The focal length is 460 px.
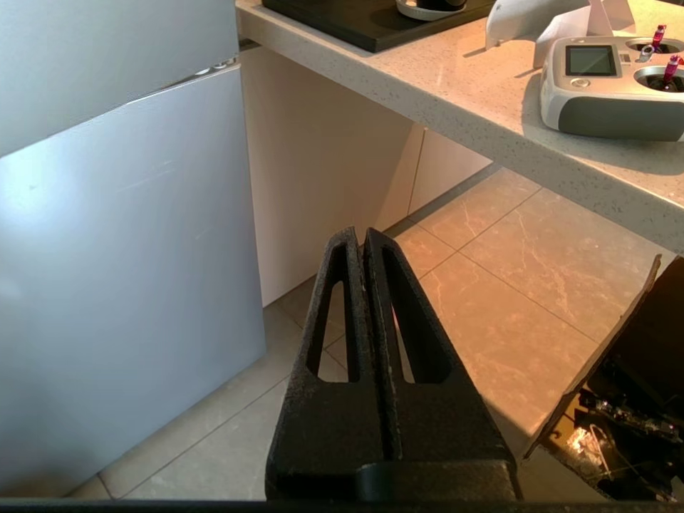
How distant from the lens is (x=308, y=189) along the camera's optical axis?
109.4cm

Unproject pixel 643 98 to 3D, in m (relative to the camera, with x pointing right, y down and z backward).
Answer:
(0.270, -0.142, -0.417)

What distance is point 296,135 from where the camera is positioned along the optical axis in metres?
0.962

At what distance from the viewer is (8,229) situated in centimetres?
56.7

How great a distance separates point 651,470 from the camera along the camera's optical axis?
1.017 meters

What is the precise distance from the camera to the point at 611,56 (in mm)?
472

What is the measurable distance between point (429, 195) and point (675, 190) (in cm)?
116.5

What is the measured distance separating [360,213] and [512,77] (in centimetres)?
78.4

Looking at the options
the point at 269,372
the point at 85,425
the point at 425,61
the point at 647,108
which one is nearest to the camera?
the point at 647,108

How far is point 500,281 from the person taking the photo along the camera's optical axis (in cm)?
147.7

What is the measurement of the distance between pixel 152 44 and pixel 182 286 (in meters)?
0.432

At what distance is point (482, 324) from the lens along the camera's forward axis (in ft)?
4.441

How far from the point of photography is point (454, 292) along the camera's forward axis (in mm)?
1440

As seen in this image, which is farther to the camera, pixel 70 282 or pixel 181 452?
pixel 181 452

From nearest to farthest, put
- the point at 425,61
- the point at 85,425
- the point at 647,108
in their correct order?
1. the point at 647,108
2. the point at 425,61
3. the point at 85,425

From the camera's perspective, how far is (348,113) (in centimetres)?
104.1

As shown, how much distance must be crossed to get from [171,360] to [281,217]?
40.2 cm

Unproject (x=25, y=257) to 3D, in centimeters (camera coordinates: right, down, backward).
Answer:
(-43.4, 0.2, -60.3)

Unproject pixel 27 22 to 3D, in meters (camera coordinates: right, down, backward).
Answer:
(-0.337, -0.251, -0.470)

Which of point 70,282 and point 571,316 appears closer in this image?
point 70,282

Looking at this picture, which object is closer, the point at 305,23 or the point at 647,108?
the point at 647,108

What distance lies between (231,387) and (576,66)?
1.020 metres

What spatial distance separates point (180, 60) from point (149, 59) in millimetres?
44
